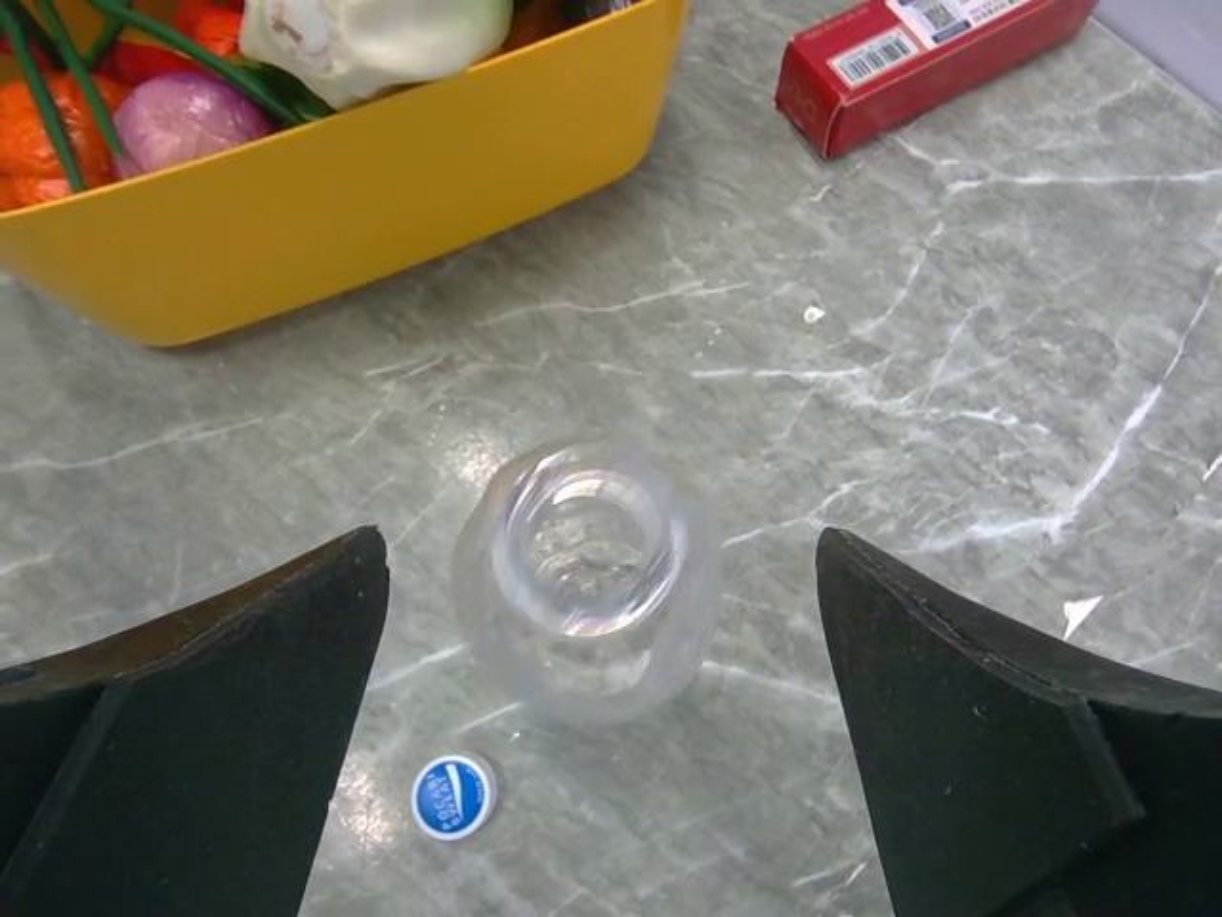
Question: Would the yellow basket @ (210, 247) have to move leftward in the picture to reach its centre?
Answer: No

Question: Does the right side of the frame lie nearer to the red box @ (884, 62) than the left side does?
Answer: Yes

